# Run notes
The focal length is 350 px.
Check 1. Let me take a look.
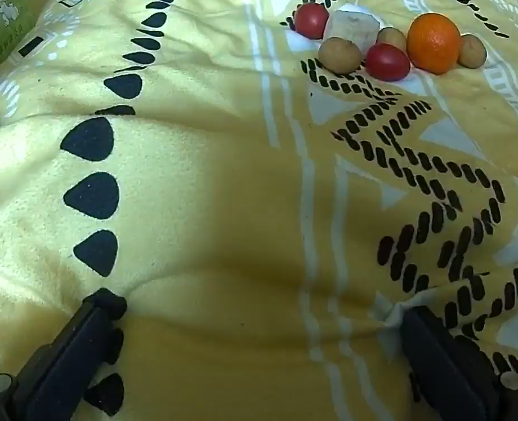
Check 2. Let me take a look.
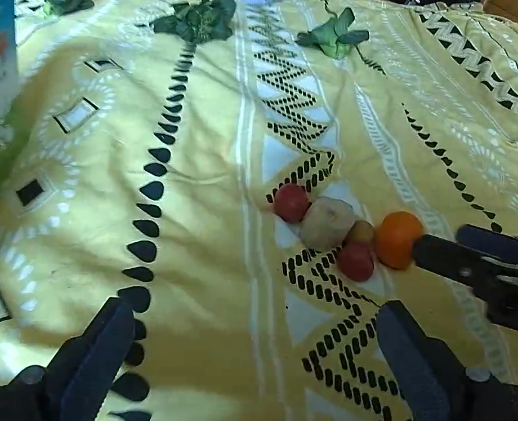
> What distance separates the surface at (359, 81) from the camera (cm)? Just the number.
46.4
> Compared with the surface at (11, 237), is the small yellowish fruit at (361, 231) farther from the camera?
yes
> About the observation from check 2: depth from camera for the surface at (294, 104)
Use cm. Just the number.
38.3
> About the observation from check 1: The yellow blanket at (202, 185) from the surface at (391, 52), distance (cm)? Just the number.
15.2
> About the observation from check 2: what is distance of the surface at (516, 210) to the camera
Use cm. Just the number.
31.7
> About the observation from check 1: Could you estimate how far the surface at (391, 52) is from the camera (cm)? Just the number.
18.2
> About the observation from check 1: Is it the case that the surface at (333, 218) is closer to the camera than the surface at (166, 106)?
yes
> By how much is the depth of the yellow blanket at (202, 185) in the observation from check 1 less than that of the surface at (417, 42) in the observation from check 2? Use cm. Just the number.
63.7
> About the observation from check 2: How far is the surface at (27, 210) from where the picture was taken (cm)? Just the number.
19.2
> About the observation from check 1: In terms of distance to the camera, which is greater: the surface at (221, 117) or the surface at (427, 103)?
surface at (427, 103)
